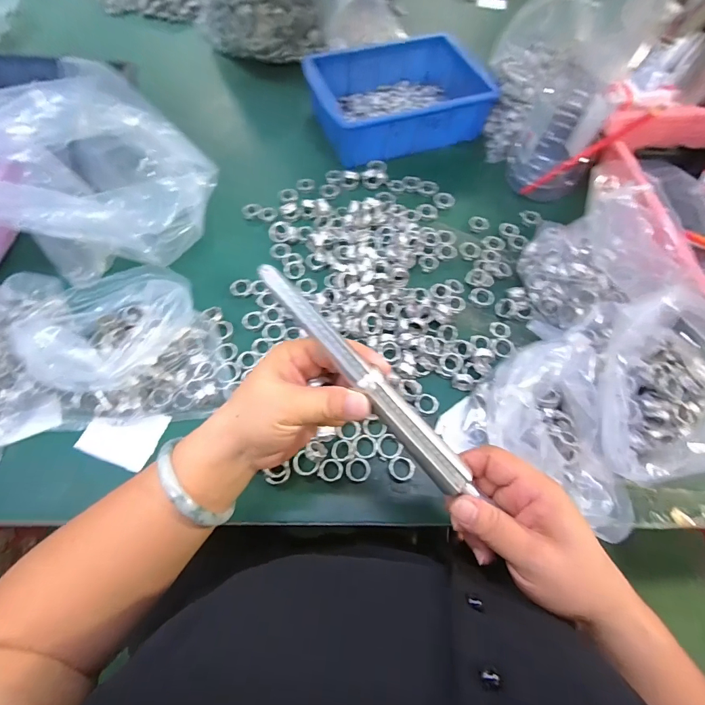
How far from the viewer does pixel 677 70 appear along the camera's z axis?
54.7 cm

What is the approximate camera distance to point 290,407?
23.1cm

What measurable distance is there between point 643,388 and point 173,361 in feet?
1.495

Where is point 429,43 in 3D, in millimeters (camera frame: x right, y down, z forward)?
(119, -478, 597)

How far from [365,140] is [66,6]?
2.203ft

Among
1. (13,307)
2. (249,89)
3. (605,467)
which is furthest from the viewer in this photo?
(249,89)

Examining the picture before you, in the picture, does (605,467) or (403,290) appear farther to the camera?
(403,290)

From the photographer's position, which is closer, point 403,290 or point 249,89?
point 403,290

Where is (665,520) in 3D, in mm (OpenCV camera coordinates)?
(283, 152, 346)

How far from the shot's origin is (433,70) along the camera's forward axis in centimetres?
61.8

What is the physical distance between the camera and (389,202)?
1.668 feet

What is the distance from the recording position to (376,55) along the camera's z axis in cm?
59.5

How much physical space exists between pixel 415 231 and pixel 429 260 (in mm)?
43

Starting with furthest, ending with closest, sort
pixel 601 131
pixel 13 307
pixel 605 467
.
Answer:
pixel 601 131 > pixel 13 307 > pixel 605 467

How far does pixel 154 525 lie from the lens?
0.253 metres

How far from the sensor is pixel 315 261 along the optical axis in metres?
0.468

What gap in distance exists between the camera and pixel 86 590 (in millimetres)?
229

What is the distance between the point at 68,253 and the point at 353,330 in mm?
345

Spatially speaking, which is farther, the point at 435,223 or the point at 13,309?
the point at 435,223

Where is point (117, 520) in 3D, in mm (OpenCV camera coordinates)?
(-153, 110, 250)

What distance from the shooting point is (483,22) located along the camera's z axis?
0.785 m

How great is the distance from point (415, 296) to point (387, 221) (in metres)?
0.122

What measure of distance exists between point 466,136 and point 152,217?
0.459 m
